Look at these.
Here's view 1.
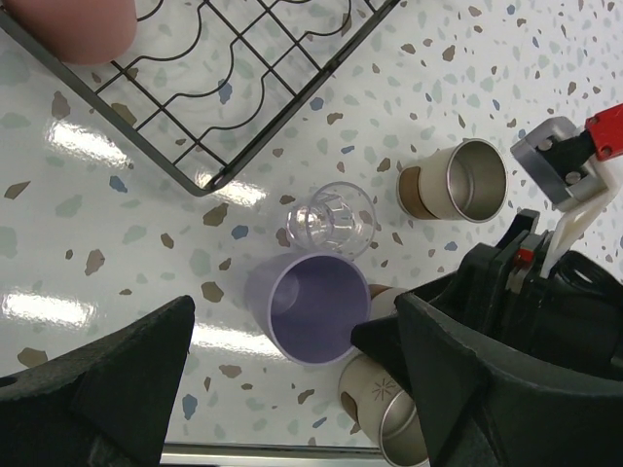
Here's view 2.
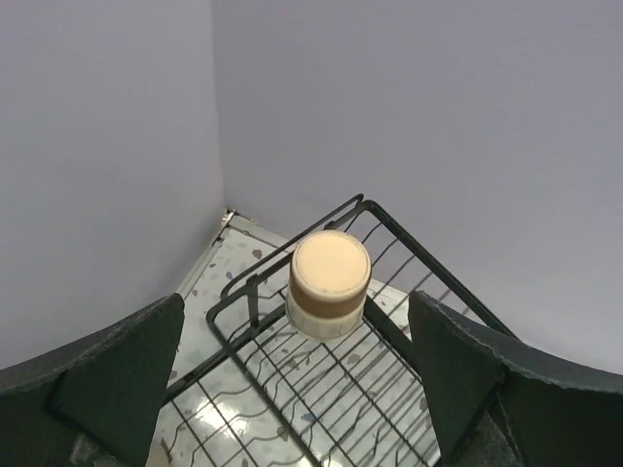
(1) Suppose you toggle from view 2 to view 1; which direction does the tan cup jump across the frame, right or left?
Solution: right
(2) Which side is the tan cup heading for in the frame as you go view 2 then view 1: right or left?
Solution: right
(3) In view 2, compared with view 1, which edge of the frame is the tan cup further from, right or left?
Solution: right
